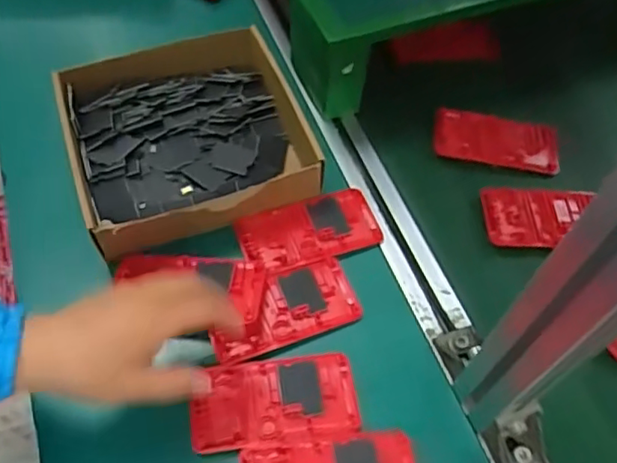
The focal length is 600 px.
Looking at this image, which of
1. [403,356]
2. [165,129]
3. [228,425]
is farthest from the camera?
[165,129]

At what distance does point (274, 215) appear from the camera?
1.727ft

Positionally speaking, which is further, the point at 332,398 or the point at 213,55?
the point at 213,55

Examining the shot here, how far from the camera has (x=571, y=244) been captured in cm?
26.7

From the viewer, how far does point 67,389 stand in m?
0.343

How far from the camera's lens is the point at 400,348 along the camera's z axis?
48.3 centimetres

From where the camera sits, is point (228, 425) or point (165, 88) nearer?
point (228, 425)

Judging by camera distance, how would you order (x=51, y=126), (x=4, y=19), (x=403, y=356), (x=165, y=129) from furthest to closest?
(x=51, y=126) > (x=4, y=19) > (x=165, y=129) > (x=403, y=356)

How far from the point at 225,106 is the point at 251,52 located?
2.66 inches

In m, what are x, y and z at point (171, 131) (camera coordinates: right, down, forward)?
(-0.128, -0.094, 0.562)

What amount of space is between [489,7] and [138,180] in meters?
0.369

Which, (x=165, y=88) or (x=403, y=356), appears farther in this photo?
(x=165, y=88)

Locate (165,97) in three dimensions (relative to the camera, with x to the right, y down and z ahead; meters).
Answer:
(-0.136, -0.128, 0.574)

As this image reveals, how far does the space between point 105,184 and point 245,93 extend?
16.4 cm

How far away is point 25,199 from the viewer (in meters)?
0.830

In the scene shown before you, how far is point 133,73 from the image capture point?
1.924 ft

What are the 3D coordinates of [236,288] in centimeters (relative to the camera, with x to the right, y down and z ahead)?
(-5.7, 4.5, 47.4)

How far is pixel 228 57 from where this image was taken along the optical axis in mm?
601

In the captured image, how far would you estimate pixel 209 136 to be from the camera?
0.565 meters

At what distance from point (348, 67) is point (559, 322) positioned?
0.322m

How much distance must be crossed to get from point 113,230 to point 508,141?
395 mm

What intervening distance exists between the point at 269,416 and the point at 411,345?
0.419 feet

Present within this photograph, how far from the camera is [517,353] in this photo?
346mm
